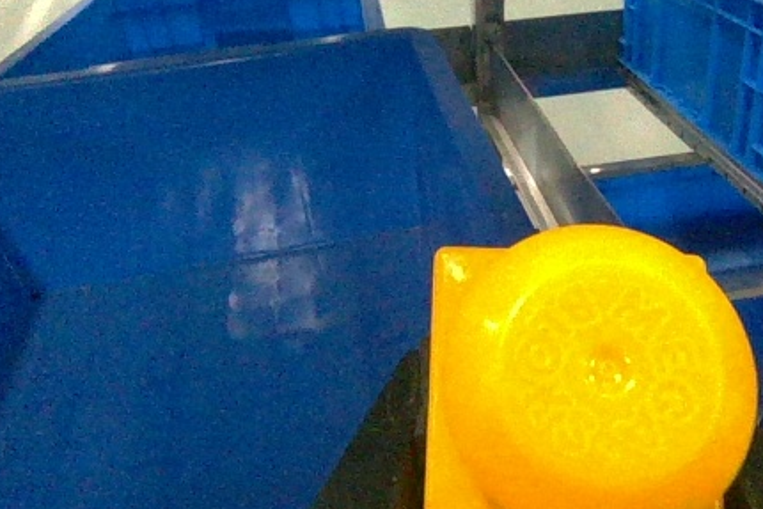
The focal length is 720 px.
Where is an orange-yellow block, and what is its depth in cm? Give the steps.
Pixel: (588, 398)
Endpoints: (428, 422), (750, 438)
Span in the image = √((750 - 428)² + (438 - 422)²) = 322 px
True span ≈ 3.1 cm
Distance = focal length × true span / span in the image = 720 × 3.1 / 322 = 6.9 cm
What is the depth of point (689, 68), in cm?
79.4
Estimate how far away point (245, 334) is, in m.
0.504
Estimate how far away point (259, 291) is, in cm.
53.7
